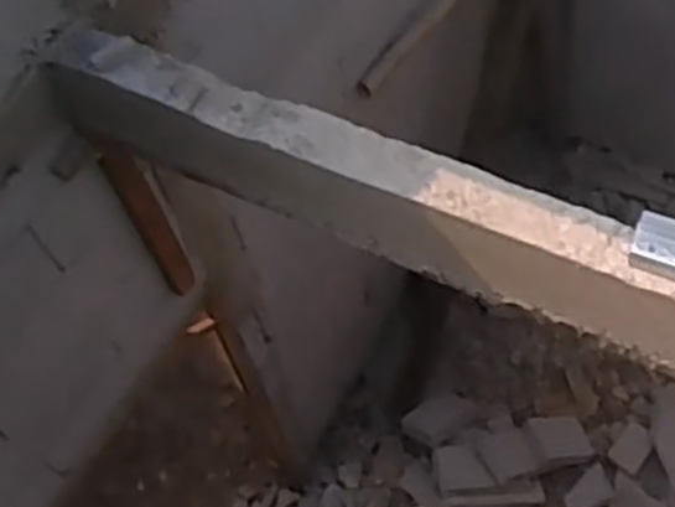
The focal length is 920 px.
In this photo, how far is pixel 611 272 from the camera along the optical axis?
4.200ft

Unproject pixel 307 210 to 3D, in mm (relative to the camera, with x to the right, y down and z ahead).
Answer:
(-50, -74, 1561)

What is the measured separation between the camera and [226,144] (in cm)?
152.0

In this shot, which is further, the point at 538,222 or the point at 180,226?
the point at 180,226

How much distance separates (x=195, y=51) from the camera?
6.707 ft

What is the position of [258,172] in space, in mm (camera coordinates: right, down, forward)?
(-135, -138, 1572)

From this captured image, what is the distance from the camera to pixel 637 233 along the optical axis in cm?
130.2

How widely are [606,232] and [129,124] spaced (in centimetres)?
87.4

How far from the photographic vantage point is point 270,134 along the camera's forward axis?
4.866ft

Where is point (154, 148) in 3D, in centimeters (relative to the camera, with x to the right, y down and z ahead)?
(-33.6, -19.5, 170.3)

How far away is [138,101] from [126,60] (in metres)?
0.095

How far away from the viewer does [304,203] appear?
1574 mm

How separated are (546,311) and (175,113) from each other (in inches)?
27.03

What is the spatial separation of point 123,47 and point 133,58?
0.123 feet

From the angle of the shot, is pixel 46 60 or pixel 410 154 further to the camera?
pixel 46 60

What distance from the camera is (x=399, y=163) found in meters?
1.395

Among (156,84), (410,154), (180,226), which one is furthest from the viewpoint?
(180,226)

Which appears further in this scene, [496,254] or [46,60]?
[46,60]

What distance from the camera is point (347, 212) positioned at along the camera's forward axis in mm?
1537

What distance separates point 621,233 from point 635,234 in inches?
0.82

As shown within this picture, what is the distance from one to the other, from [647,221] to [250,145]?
635 mm

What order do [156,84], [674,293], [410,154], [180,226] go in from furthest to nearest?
[180,226] → [156,84] → [410,154] → [674,293]

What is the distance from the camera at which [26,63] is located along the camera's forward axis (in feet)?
5.313
